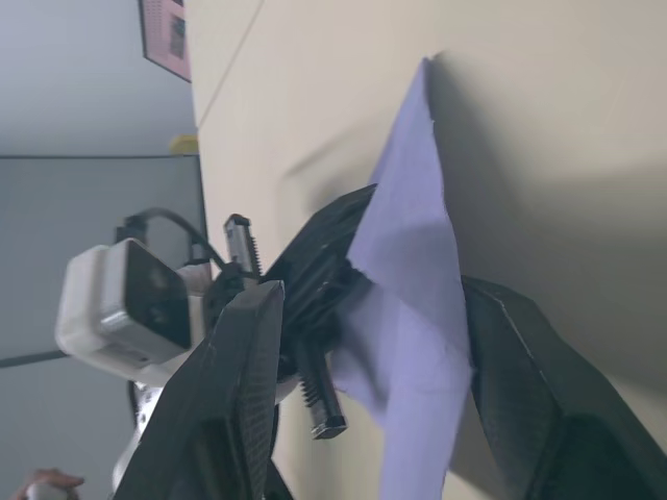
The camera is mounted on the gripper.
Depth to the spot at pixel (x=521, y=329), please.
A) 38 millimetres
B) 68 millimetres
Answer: B
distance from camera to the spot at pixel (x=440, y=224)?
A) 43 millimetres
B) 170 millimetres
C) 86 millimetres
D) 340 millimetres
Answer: C
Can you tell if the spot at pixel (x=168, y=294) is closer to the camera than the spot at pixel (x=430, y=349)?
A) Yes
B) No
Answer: B
